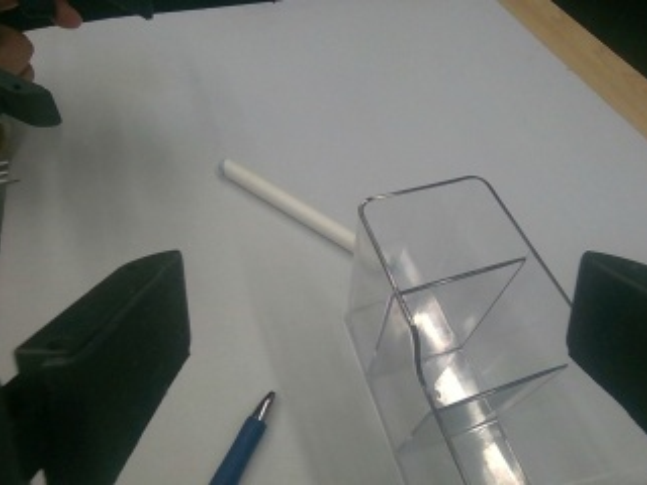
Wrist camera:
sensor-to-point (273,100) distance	385 mm
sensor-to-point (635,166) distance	354 mm
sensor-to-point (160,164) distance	334 mm
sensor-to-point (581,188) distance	337 mm
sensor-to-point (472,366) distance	248 mm
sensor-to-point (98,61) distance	405 mm
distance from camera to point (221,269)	282 mm
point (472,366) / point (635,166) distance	241 mm
